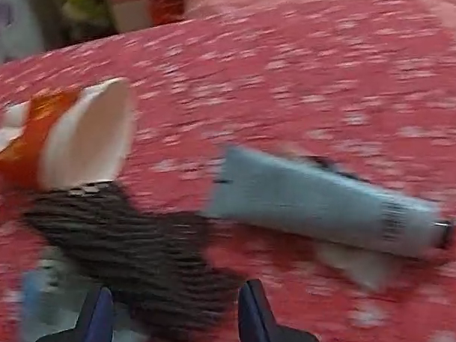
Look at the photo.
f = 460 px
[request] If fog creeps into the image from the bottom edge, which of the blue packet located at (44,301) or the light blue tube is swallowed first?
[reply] The blue packet.
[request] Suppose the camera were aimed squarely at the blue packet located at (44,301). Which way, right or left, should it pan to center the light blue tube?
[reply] Right.
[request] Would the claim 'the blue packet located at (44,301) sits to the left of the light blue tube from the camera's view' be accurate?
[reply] Yes.
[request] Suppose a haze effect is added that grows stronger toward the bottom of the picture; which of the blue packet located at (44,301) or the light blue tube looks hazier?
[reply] The blue packet.
